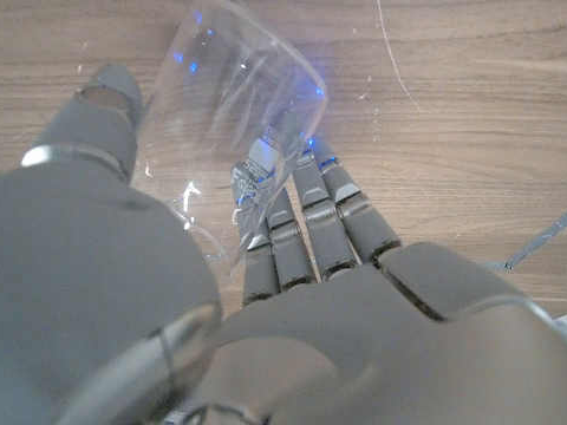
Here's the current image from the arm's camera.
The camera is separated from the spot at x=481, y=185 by 242 mm.
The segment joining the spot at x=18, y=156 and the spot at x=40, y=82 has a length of 95 mm.
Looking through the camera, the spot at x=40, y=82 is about 194 mm away.
